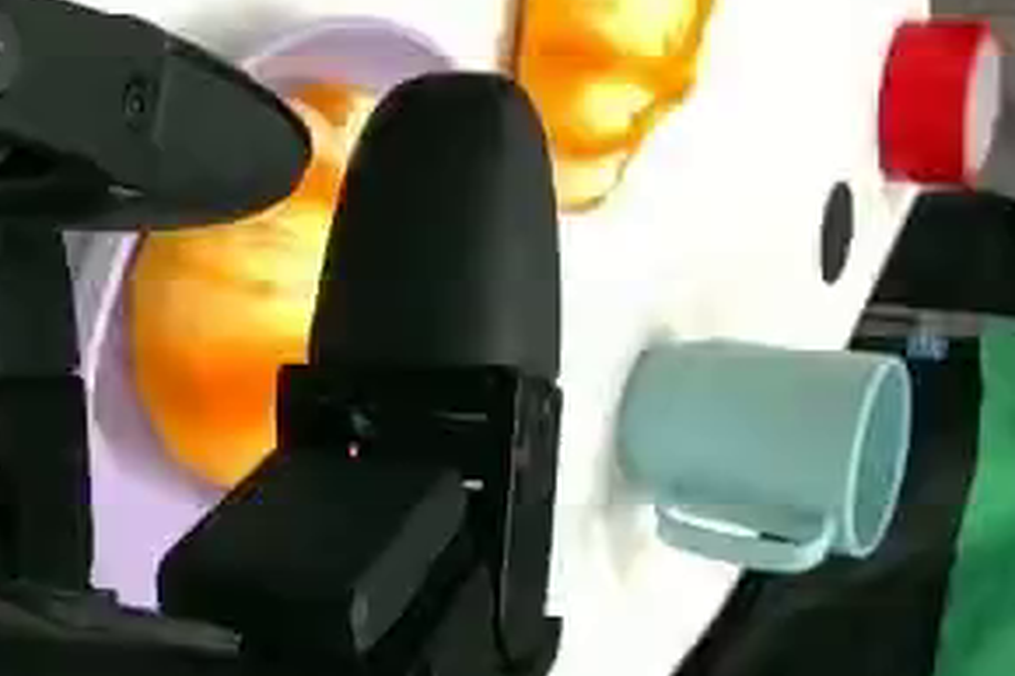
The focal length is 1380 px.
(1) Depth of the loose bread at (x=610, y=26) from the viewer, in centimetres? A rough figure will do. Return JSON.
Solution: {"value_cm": 42}
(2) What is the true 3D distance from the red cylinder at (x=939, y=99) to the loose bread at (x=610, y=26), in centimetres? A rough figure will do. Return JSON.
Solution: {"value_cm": 43}
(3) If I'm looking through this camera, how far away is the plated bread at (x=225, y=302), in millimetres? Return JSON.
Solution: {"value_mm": 293}
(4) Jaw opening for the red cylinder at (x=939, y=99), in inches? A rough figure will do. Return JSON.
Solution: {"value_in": 3}
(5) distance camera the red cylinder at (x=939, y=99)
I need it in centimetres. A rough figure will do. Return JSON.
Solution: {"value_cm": 77}
